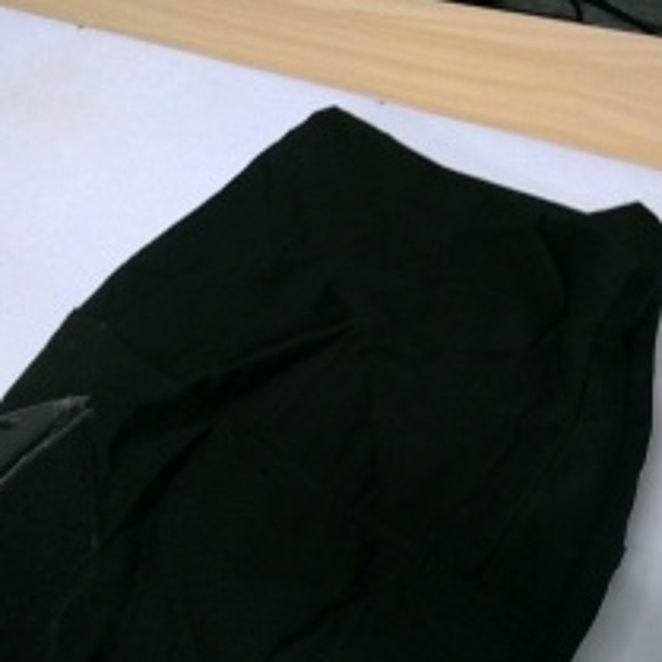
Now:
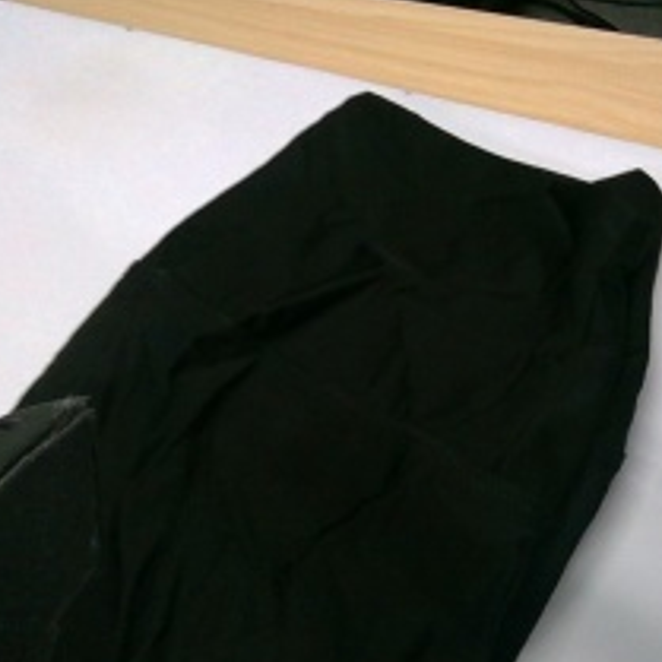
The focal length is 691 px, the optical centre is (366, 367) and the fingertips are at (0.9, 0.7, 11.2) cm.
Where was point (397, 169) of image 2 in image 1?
[367, 198]
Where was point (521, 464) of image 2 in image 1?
[508, 567]
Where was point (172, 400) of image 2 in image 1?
[112, 479]
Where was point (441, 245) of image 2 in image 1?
[417, 290]
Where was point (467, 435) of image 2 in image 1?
[445, 529]
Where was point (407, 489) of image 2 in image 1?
[377, 594]
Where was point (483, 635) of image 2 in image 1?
out of view
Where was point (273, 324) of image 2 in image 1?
[226, 389]
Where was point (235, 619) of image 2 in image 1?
out of view
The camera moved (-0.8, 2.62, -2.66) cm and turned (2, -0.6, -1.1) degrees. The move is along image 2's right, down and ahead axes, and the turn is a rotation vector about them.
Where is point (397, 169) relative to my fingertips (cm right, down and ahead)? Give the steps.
Match in image 1: (367, 198)
Lens distortion: small
With the camera's turn undone = (367, 198) rotated by (-2, 0.6, 1.1) degrees = (377, 223)
Shift in y = 223 − 169 = 54 px
Pixels from centre = 223 − 367 = -144 px
Depth = (focal length × move down − pixels from centre × move ahead) / shift = (691 × 2.62 − (-144) × (-2.66)) / 54 = (1810.42 − 383.04) / 54 = 1427.38 / 54 = 26.4 cm
Right of the camera = (x − centre x) × depth / focal length = (397 − 366) × 26.4 / 691 = 1.2 cm
Down from the camera = (y − centre y) × depth / focal length = (169 − 367) × 26.4 / 691 = -7.6 cm
Offset = (right, down, depth) − fingertips = (1.2, -7.6, 26.4) − (0.9, 0.7, 11.2) = (0.3, -8.3, 15.2) cm
If I closed now, would that point be between the fingertips? no
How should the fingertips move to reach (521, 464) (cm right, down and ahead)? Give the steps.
Match in image 1: (508, 567)
Lens distortion: small
With the camera's turn undone = (508, 567) rotated by (-2, 0.6, 1.1) degrees = (513, 597)
Shift in y = 597 − 464 = 133 px
Pixels from centre = 597 − 367 = 230 px
Depth = (focal length × move down − pixels from centre × move ahead) / shift = (691 × 2.62 − 230 × (-2.66)) / 133 = (1810.42 − (-611.8)) / 133 = 2422.22 / 133 = 18.2 cm
Right of the camera = (x − centre x) × depth / focal length = (521 − 366) × 18.2 / 691 = 4.1 cm
Down from the camera = (y − centre y) × depth / focal length = (464 − 367) × 18.2 / 691 = 2.6 cm
Offset = (right, down, depth) − fingertips = (4.1, 2.6, 18.2) − (0.9, 0.7, 11.2) = (3.2, 1.9, 7.0) cm
If I closed now, would that point be between the fingertips? no
